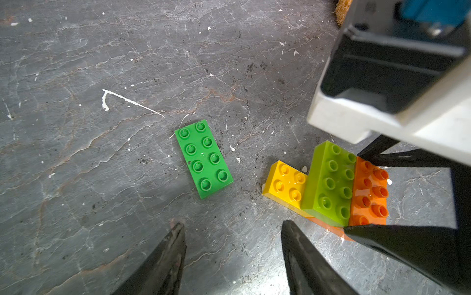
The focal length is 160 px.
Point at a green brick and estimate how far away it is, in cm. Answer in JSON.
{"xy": [204, 158], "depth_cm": 15.0}
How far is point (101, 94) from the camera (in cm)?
17.3
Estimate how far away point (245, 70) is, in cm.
22.2
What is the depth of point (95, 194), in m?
0.14
